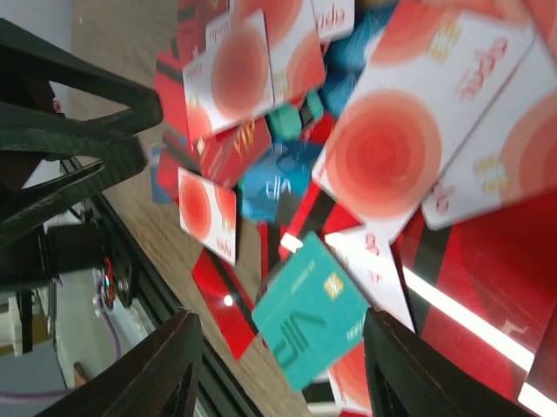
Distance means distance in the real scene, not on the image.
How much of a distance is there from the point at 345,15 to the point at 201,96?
0.11 meters

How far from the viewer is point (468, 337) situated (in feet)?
0.42

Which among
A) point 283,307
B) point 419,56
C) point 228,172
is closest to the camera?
point 419,56

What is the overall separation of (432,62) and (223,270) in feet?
0.64

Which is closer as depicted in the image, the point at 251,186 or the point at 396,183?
the point at 396,183

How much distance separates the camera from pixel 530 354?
11.4 cm

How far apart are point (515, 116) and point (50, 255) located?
443 mm

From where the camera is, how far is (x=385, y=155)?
0.14 m

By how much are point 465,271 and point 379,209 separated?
40mm

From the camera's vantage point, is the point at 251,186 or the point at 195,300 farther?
the point at 195,300

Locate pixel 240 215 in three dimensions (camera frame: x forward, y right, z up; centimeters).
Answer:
(23.5, -2.5, -0.5)

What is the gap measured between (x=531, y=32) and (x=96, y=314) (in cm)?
59.6

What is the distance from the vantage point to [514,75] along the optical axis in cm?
10.9

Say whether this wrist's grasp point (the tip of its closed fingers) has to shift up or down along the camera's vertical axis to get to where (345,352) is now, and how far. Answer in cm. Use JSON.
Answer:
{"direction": "down", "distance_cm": 3.7}

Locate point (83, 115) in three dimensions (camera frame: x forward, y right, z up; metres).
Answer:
(0.507, -0.290, 0.140)

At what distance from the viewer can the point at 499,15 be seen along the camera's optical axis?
112 mm

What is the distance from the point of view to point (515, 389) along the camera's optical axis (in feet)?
0.39

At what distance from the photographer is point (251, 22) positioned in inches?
7.56

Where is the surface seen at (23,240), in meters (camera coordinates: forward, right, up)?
(0.362, -0.273, -0.034)

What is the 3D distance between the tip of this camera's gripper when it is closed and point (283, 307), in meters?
0.10

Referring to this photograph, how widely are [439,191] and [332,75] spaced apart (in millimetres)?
80

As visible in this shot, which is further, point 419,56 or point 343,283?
point 343,283

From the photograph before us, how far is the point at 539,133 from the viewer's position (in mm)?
105

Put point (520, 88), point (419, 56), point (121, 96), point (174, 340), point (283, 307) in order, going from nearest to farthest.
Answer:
1. point (174, 340)
2. point (520, 88)
3. point (419, 56)
4. point (121, 96)
5. point (283, 307)

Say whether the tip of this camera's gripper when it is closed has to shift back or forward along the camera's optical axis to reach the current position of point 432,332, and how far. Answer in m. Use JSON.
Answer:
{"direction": "forward", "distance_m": 0.042}

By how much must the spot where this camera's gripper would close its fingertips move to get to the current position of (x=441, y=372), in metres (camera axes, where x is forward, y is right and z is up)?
(-0.035, 0.028, 0.005)

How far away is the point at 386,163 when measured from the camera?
14.3 cm
